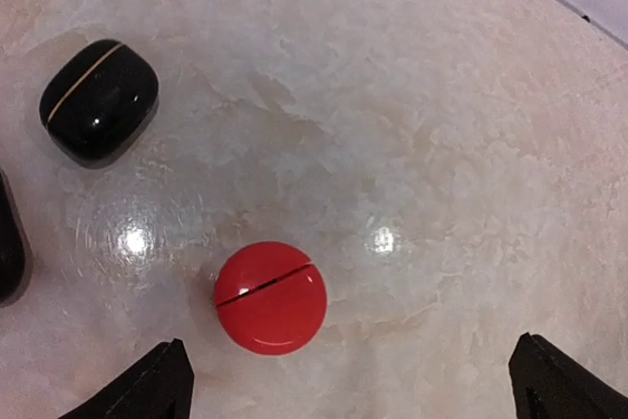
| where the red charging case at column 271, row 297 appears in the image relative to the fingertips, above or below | Above. |
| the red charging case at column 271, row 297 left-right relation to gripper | Left. |
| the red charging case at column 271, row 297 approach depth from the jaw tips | 54mm. |
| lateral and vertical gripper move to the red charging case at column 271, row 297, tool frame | Left 31mm / down 28mm. |
